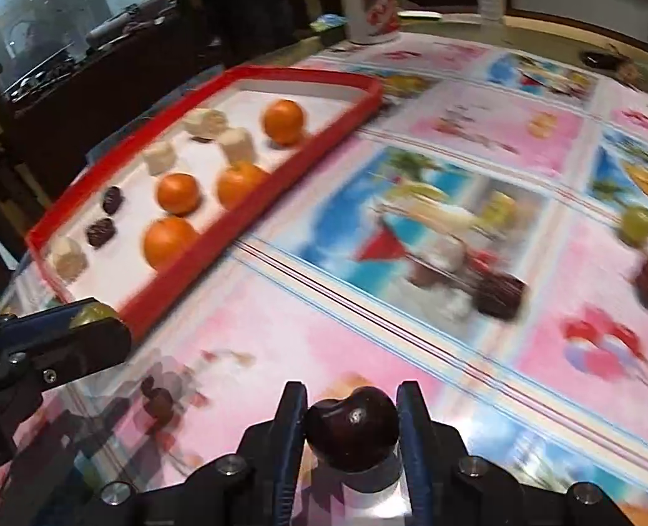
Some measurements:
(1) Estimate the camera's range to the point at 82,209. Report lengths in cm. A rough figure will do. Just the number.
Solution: 32
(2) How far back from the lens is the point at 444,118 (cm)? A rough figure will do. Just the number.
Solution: 30
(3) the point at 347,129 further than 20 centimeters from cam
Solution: yes
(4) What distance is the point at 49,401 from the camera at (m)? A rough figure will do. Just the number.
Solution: 0.19
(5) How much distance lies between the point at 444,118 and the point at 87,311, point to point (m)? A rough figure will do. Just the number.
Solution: 0.29
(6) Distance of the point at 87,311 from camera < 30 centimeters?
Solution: yes
